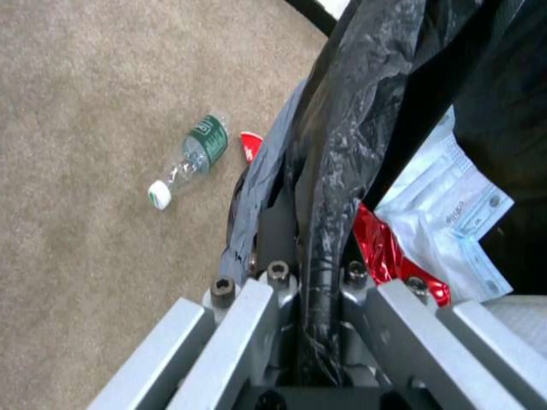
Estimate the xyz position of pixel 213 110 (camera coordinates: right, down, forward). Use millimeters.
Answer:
(-122, -143, 572)

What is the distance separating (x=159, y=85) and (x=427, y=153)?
0.474 m

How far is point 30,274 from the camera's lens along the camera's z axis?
13.59 inches

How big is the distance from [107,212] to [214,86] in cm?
29.4

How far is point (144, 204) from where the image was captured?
1.452 feet

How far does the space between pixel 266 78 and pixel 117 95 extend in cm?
34.2

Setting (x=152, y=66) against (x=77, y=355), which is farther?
(x=152, y=66)

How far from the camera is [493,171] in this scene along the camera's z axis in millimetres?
208

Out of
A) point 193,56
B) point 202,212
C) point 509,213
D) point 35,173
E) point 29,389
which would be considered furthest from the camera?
point 193,56

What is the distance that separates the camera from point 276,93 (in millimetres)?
687

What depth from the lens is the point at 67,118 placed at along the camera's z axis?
42.2 centimetres

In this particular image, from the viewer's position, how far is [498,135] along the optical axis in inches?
7.91

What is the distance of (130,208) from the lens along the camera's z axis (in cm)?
42.9

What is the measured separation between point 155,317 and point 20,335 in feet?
0.489

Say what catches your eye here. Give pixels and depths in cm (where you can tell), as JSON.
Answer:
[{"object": "red scrap", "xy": [249, 144], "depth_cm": 56.7}, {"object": "red wrapper", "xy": [393, 257]}, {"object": "clear green-labelled bottle", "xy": [191, 159]}]

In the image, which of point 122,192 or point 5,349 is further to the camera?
point 122,192

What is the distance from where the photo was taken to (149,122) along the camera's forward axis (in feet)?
1.607

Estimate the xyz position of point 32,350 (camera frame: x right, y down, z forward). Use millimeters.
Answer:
(-285, 132, 325)
